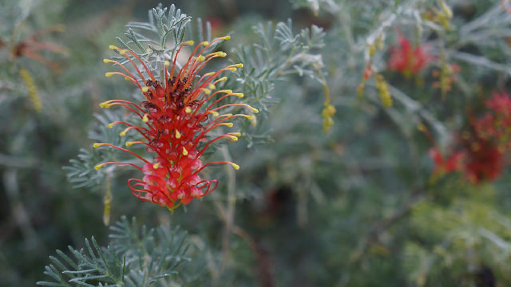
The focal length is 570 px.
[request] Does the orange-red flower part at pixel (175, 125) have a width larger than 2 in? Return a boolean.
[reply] true
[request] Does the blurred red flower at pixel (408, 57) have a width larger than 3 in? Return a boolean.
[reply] false
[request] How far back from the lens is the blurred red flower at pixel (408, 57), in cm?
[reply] 49.2 cm
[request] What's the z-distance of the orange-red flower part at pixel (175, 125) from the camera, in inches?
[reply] 13.3 in
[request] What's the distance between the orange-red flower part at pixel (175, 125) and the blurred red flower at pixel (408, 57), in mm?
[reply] 243 mm
